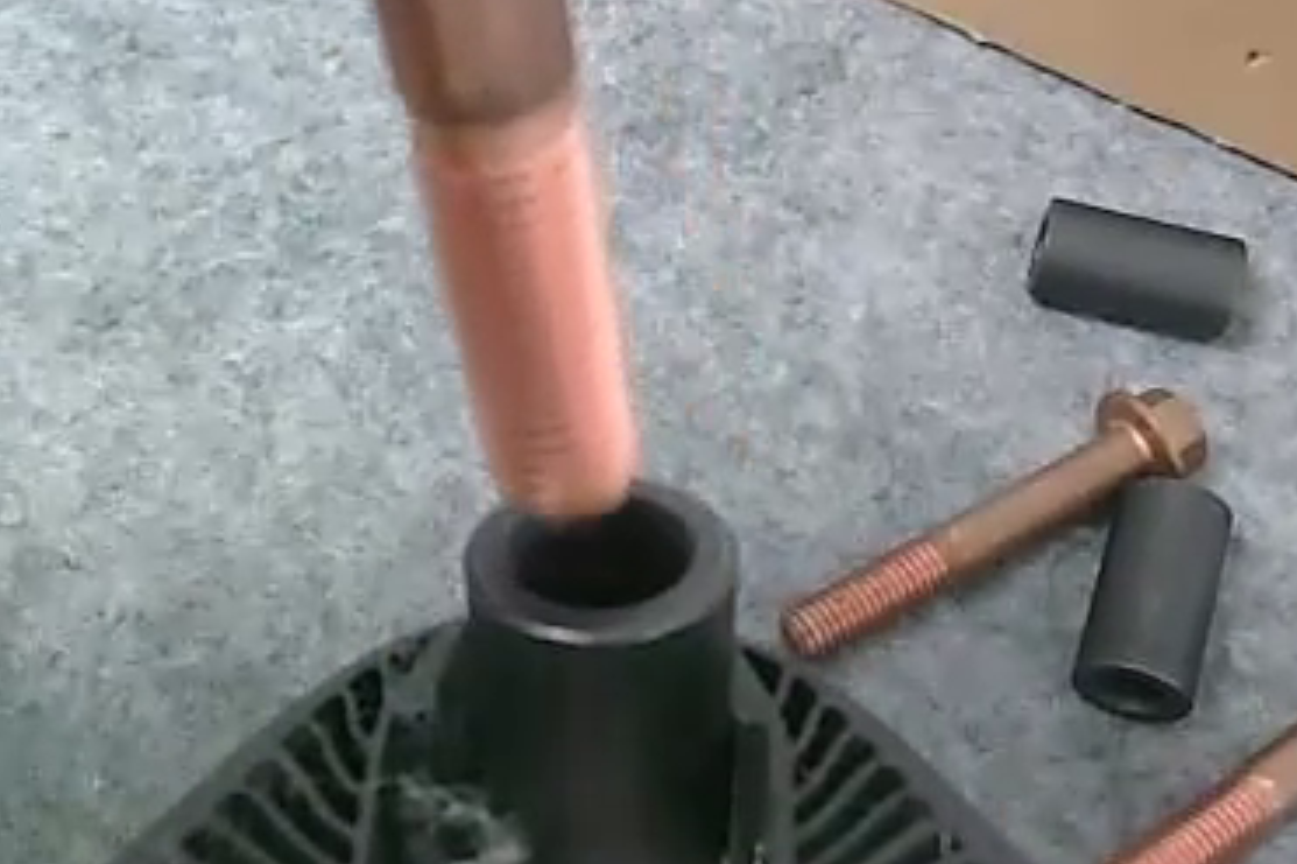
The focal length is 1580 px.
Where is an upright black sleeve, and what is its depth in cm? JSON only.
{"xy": [596, 841], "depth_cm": 11.6}
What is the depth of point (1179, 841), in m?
0.22
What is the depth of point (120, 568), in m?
0.25
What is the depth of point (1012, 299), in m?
0.28
